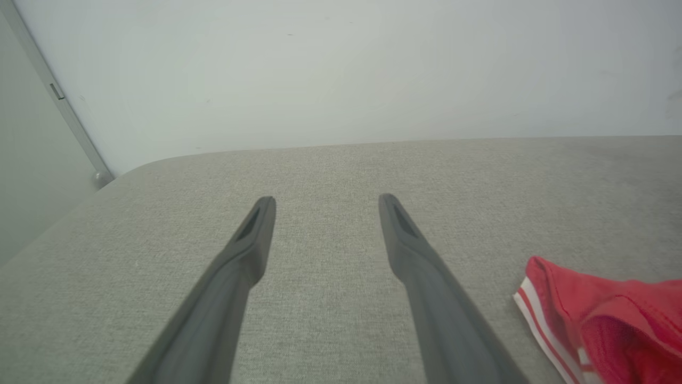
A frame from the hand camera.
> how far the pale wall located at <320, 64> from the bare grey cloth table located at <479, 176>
around 39.1 centimetres
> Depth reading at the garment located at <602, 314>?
around 12.0 centimetres
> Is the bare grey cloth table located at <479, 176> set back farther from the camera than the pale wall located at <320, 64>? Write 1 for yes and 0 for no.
0
